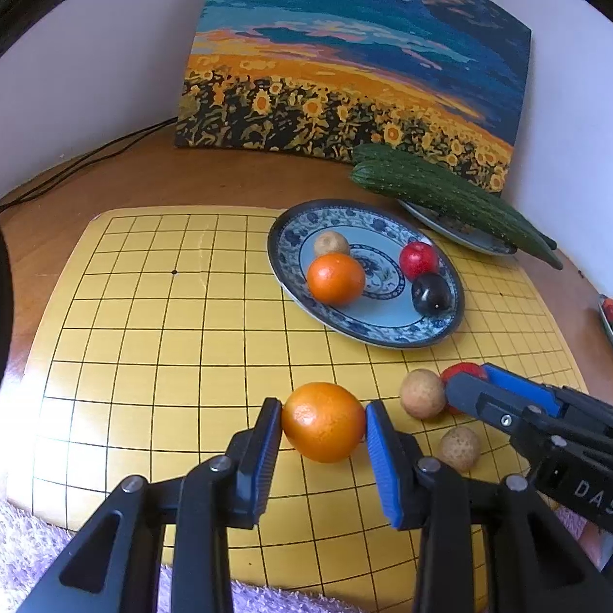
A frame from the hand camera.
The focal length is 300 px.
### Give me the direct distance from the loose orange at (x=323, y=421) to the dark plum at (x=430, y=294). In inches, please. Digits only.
4.5

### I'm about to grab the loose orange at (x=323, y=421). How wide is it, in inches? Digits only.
1.3

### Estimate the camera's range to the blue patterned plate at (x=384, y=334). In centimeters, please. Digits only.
17.4

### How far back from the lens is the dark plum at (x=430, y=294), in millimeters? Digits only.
179

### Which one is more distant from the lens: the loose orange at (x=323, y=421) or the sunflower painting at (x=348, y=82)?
sunflower painting

